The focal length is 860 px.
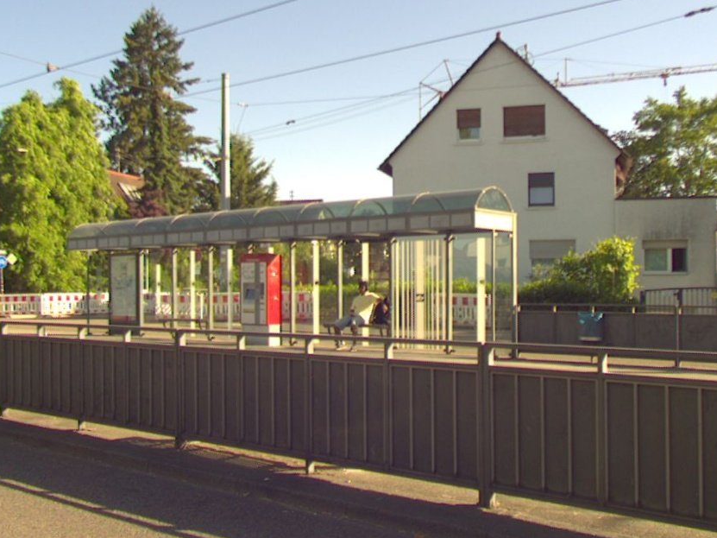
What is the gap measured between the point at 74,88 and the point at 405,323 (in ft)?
125

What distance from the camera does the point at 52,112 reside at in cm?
4899

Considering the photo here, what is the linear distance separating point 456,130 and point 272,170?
97.6 ft

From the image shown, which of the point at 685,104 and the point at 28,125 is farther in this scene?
the point at 685,104

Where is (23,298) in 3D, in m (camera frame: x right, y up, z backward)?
(-17.88, -1.50, -45.37)

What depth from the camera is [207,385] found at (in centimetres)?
672

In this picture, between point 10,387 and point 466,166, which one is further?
point 466,166

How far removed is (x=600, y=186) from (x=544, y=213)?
245 centimetres

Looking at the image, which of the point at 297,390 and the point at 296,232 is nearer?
the point at 297,390

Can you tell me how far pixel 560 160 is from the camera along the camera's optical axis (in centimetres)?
3578

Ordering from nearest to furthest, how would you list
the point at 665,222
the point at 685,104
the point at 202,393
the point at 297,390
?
the point at 297,390
the point at 202,393
the point at 665,222
the point at 685,104

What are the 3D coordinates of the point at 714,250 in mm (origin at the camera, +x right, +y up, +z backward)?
(13928, 683, -34187)

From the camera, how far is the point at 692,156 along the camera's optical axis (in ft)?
178

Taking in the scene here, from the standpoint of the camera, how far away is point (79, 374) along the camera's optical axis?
25.2ft

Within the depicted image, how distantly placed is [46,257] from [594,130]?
28.3 meters

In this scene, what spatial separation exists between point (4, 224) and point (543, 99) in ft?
91.0

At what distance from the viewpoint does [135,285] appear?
73.9 feet

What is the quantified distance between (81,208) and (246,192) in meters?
18.1

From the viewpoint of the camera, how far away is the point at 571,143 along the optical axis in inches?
1405

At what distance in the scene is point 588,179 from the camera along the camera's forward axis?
116 ft

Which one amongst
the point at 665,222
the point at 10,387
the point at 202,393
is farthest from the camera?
the point at 665,222

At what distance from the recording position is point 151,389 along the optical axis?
706 cm

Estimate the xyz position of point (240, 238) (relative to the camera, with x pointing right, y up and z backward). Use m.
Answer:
(-2.52, 0.62, -18.24)
